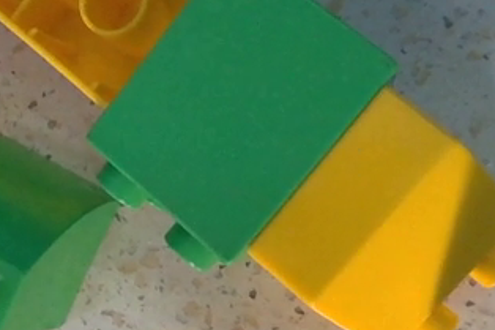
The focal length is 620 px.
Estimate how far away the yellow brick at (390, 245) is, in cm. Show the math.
Real span ≈ 3.1 cm
Opposite edges: (329, 318), (469, 153)
Span in the image = sqrt((469 - 329)^2 + (318 - 153)^2) = 216 px
Distance from the camera = focal length * real span / span in the image = 620 * 3.1 / 216 = 8.9 cm
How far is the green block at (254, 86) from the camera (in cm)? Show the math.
Real span ≈ 3.7 cm
Opposite edges: (163, 207), (317, 5)
Span in the image = sqrt((317 - 163)^2 + (207 - 5)^2) = 254 px
Distance from the camera = focal length * real span / span in the image = 620 * 3.7 / 254 = 9.0 cm
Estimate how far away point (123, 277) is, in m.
0.132
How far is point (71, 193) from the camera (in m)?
0.123
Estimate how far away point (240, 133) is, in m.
0.093
